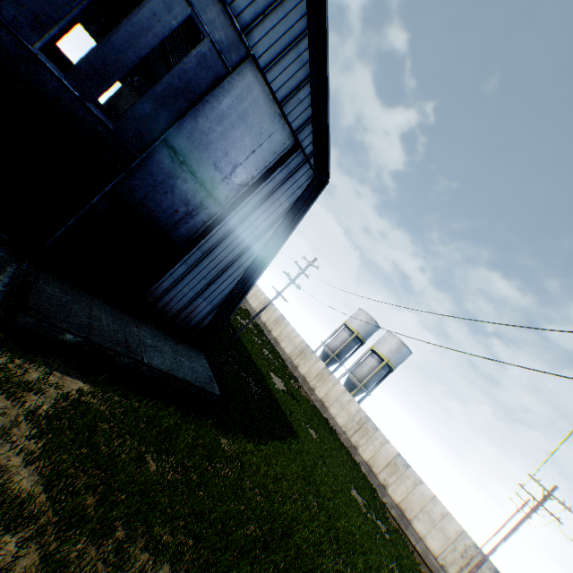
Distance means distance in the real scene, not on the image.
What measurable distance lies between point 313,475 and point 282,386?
36.0ft

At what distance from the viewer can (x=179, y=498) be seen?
7.95 metres

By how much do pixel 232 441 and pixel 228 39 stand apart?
1513 cm

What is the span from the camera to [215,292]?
14578mm

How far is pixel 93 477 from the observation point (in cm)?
633

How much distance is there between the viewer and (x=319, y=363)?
33.8m

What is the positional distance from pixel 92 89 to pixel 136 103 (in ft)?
3.90

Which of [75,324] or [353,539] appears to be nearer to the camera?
[75,324]

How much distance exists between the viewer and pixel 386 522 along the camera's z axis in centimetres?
2080

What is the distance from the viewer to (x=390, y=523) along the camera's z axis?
19938 millimetres

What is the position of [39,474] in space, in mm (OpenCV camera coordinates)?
(-4967, 3795, 5770)

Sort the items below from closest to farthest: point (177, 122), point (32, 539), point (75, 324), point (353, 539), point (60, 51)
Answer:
point (32, 539) → point (75, 324) → point (177, 122) → point (353, 539) → point (60, 51)

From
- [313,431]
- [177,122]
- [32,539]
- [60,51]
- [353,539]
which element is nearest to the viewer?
[32,539]

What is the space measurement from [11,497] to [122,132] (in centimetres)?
994

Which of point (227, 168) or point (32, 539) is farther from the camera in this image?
point (227, 168)

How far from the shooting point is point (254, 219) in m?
13.7

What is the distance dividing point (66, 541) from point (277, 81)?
47.6 ft

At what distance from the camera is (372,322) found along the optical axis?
40.4 m

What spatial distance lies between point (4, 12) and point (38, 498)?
11.4m

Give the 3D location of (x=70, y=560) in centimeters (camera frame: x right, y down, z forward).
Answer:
(-365, 464, 484)

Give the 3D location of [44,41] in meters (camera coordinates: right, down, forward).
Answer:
(-6.61, -6.68, 7.82)

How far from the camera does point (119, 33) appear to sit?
843 centimetres

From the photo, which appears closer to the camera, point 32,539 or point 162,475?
point 32,539
